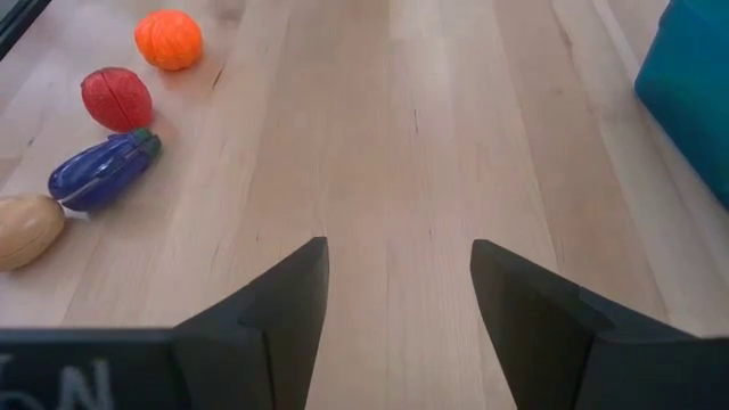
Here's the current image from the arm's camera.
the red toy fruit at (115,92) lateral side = left
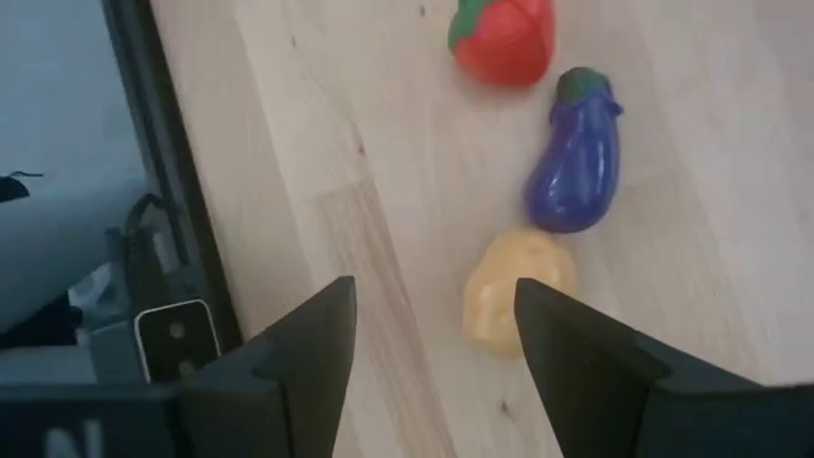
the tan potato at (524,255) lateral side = right
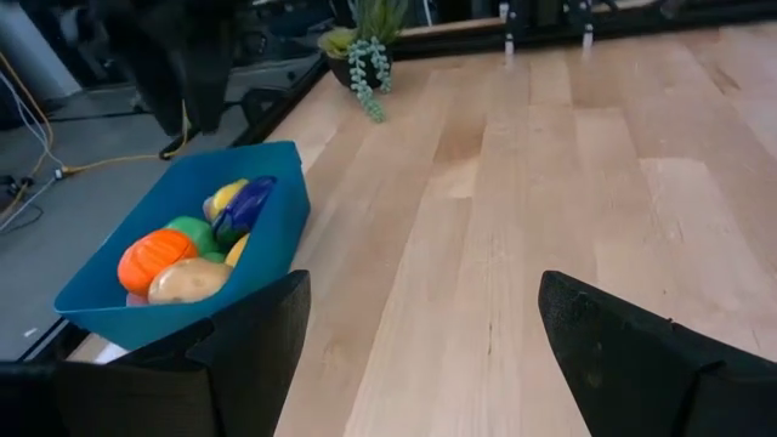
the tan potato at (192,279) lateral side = left
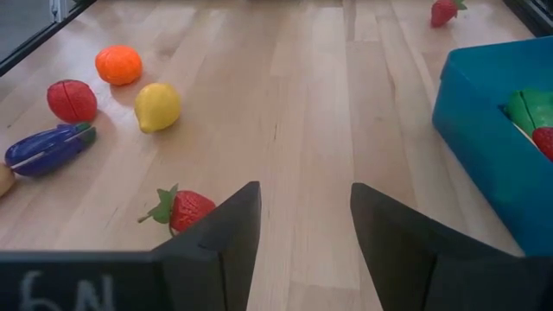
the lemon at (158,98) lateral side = left
